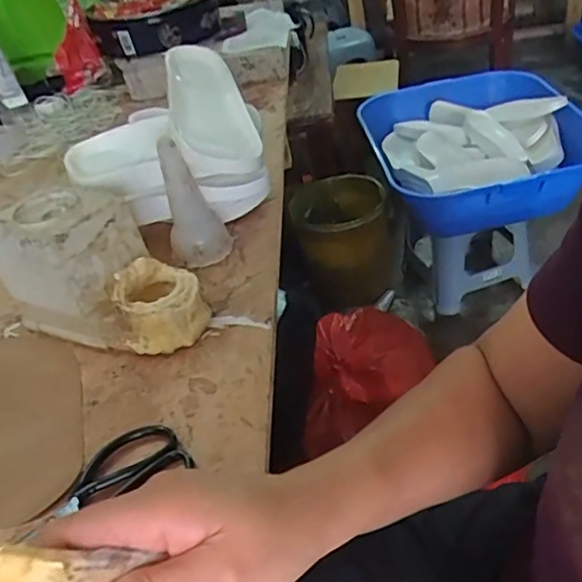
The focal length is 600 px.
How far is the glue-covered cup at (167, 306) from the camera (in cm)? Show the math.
Edges: (114, 304), (208, 305)
Physical size ≈ 9.4 cm
Size in pixels = √((208 − 114)² + (305 − 304)²) = 94 px
Depth = focal length × physical size ÷ size in pixels = 600 × 9.4 ÷ 94 = 60.0 cm
